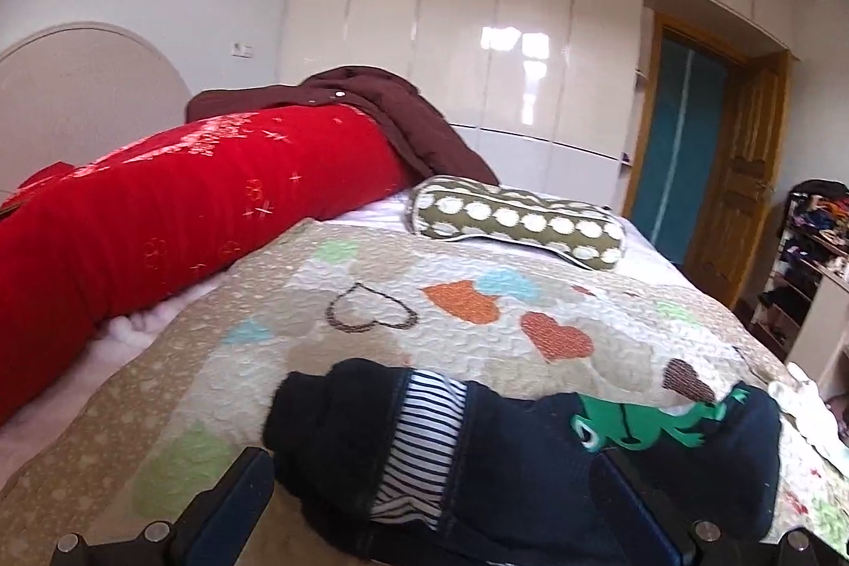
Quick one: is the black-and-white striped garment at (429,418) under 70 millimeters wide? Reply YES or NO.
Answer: YES
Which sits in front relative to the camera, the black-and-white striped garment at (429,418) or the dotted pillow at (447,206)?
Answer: the black-and-white striped garment
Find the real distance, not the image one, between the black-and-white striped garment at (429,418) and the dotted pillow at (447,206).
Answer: 19.1 inches
